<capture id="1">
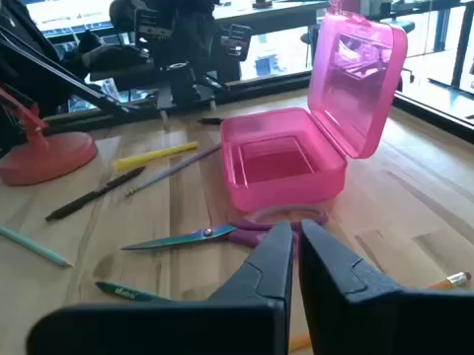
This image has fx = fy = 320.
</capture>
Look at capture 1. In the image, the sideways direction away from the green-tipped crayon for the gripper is right.
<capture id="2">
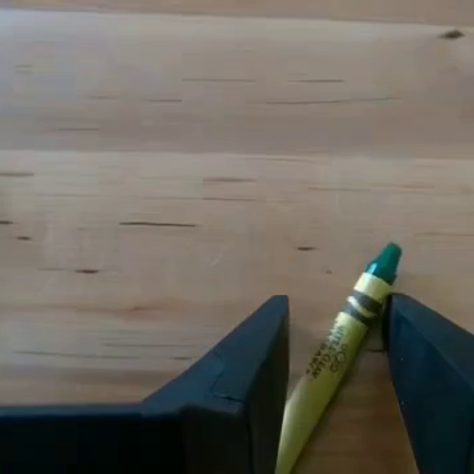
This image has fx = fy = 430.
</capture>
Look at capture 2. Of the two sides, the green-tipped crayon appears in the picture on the right.
